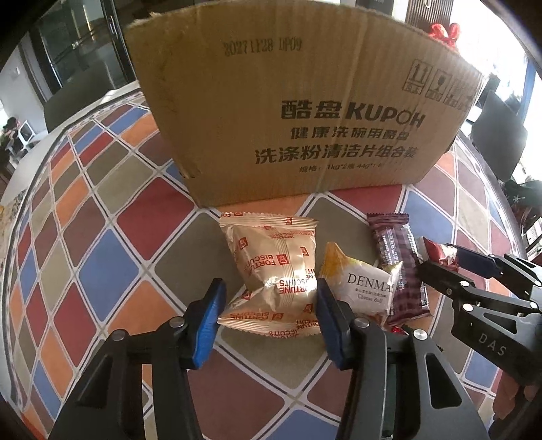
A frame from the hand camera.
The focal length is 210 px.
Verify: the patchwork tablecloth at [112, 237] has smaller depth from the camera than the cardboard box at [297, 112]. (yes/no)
no
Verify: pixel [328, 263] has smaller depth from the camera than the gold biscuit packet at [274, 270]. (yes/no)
no
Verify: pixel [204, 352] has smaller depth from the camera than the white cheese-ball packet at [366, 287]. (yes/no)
yes
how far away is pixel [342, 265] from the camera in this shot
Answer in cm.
Somewhere near 12.6 centimeters.
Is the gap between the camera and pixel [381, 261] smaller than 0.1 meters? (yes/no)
no
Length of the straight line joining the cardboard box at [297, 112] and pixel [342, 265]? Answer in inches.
About 3.7 inches apart.
